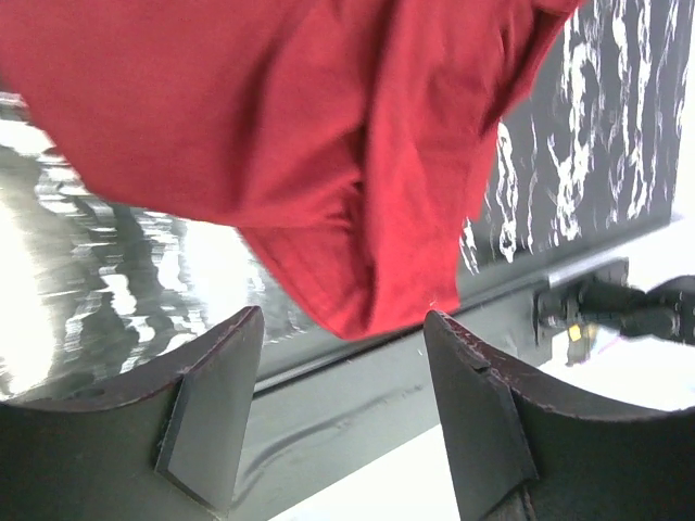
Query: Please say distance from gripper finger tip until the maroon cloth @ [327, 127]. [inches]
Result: 8.2 inches in a straight line.
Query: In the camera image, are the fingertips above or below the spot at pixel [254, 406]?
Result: In the camera image, the fingertips are above the spot at pixel [254, 406].
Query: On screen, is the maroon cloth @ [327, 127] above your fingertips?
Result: Yes.
